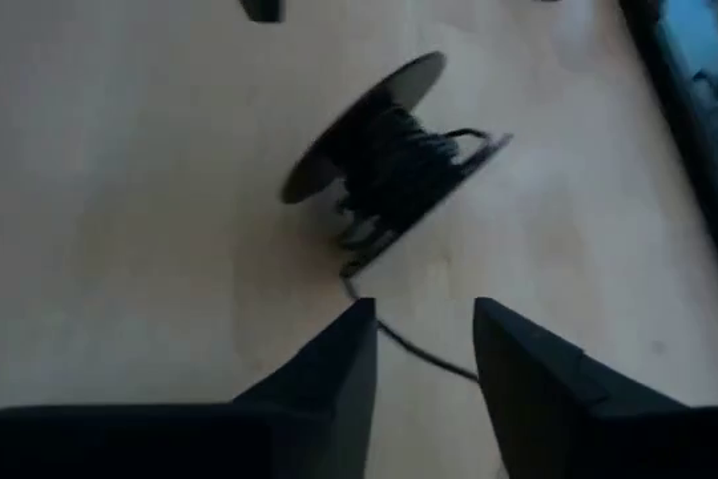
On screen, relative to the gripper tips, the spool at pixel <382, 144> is higher.
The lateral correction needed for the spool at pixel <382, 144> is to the left.
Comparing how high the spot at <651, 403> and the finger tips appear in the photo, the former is lower.
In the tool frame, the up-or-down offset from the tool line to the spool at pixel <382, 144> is 3.7 cm up.
